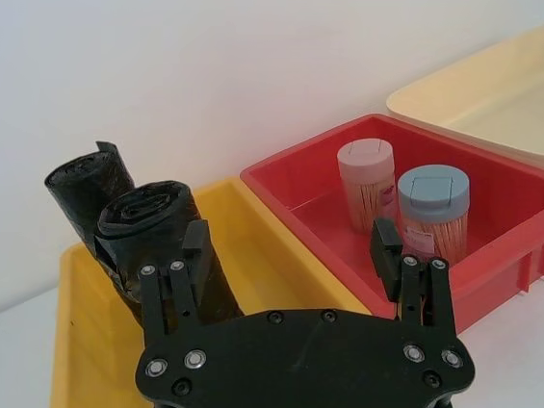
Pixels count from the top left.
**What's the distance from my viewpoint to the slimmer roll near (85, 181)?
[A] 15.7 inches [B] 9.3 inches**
B

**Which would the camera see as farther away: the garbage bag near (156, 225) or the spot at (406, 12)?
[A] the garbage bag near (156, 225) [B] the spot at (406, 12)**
B

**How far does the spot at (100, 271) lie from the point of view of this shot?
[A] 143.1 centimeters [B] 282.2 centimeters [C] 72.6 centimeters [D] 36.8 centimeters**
D

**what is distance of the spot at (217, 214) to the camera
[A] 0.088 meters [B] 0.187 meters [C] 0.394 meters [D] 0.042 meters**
C

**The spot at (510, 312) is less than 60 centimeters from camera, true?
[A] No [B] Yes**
B

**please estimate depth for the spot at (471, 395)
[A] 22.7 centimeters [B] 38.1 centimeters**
A

